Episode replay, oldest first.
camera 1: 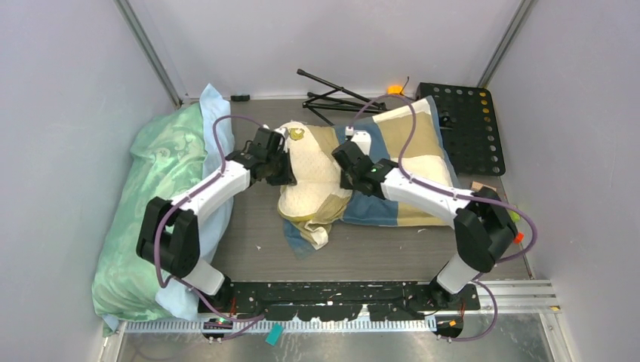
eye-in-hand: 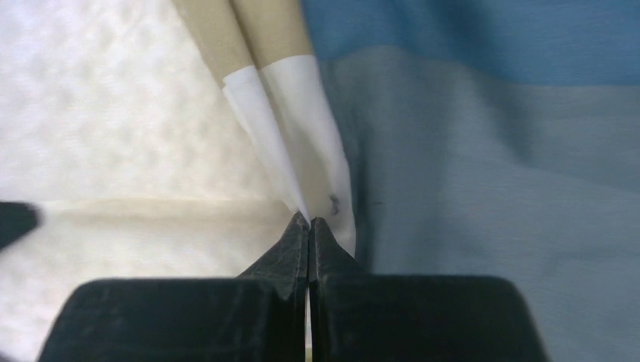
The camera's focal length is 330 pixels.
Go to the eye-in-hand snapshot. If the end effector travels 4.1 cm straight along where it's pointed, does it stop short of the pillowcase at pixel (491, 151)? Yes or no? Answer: No
